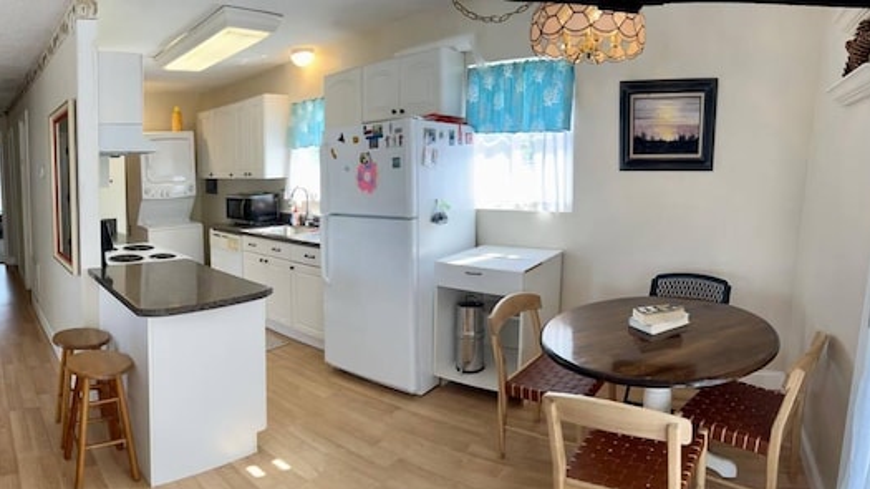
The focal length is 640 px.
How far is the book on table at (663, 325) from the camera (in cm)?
266.6
